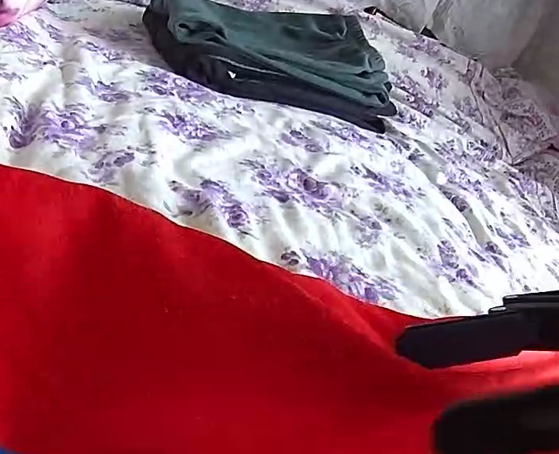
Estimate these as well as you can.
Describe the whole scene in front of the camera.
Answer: A bright red cloth lies spread across the foreground on a white sheet with a purple floral print. Behind it sits a small stack of folded dark fabric, with a dark green piece on top. Black gripper fingers reach in from the lower right.
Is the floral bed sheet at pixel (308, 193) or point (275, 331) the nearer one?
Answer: point (275, 331)
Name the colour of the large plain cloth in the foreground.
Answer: The large plain cloth is bright red.
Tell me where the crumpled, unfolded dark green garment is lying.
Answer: The dark green garment isn't crumpled; it is neatly folded on top of a stack near the top of the photo.
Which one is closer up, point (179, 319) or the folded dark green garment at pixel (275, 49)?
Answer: point (179, 319)
